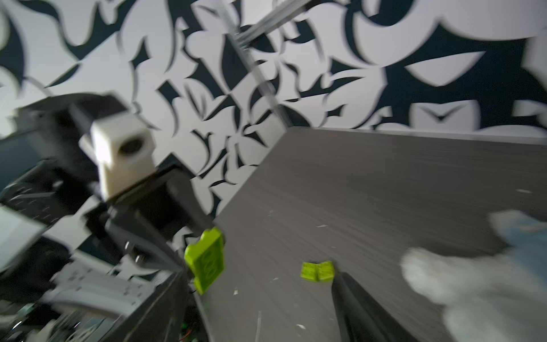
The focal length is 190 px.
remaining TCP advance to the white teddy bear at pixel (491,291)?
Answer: 10 cm
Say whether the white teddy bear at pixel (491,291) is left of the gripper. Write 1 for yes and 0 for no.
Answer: 0
